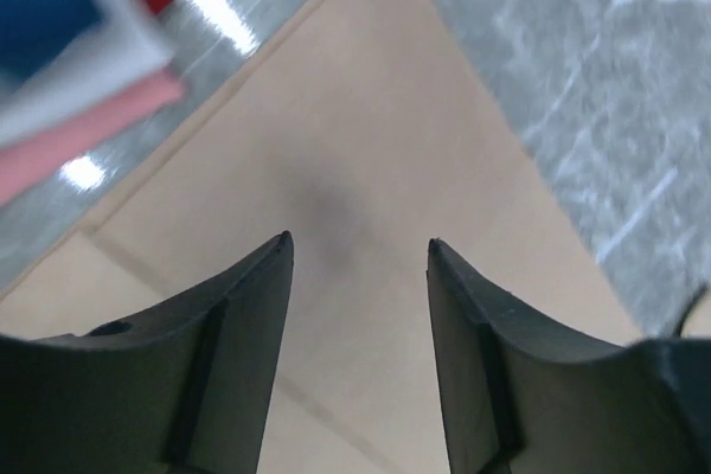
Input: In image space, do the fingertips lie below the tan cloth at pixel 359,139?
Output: Yes.
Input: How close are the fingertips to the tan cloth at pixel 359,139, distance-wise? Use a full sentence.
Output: The gap between the jaw tips and the tan cloth at pixel 359,139 is about 118 mm.
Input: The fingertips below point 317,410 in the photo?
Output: No.
